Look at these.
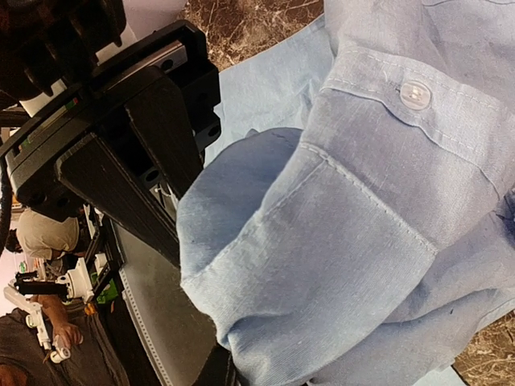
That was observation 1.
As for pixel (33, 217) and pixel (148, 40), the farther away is pixel (33, 217).
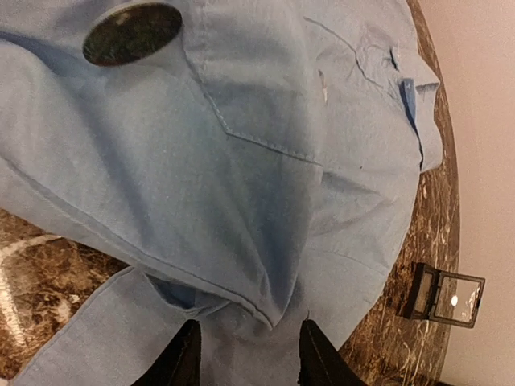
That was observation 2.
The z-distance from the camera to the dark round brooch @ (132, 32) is 91 mm.
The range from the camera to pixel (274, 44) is 94 mm.
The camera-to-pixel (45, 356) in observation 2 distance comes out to 94 mm.
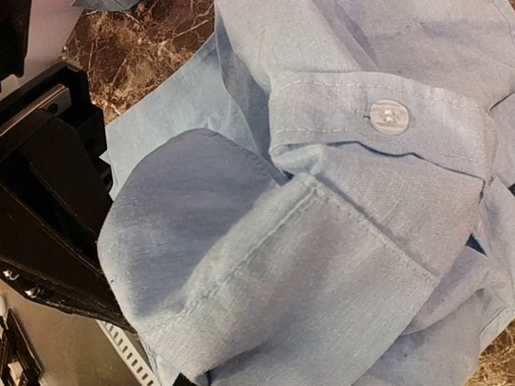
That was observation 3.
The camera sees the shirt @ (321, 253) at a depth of 67 mm.
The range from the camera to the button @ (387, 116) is 82 mm.
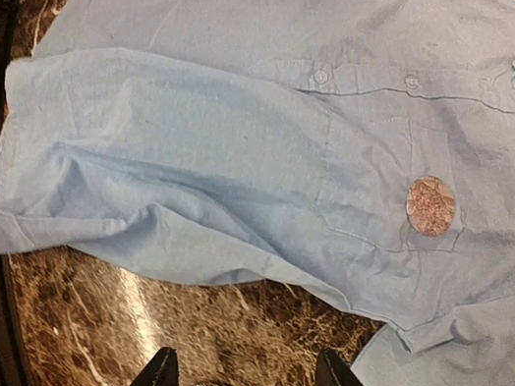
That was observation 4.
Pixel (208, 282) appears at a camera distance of 219 mm.
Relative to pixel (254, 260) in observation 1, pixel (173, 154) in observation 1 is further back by 22 mm.
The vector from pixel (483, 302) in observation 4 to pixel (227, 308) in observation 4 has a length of 196 mm.
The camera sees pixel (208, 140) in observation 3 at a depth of 104 mm.
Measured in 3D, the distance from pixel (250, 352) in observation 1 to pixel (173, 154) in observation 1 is 67 mm.
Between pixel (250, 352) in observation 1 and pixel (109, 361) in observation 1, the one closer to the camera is pixel (250, 352) in observation 1.
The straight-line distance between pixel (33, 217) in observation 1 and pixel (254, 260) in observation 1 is 2496 mm.
